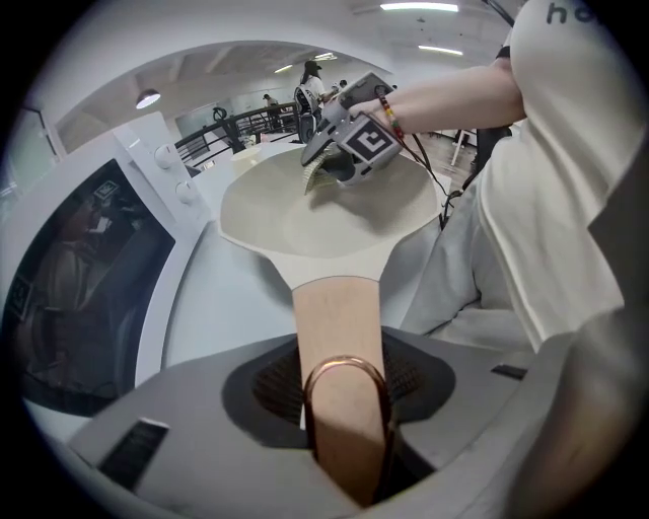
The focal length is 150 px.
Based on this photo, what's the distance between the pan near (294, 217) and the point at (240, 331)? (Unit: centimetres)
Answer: Estimated: 20.6 cm.
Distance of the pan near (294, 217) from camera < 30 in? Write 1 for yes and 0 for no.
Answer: 1
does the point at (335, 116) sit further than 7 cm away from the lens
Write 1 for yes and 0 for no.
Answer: 1
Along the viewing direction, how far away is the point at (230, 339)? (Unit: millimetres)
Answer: That's 149 mm.
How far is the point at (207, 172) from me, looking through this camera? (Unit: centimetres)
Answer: Maybe 54.9 cm.
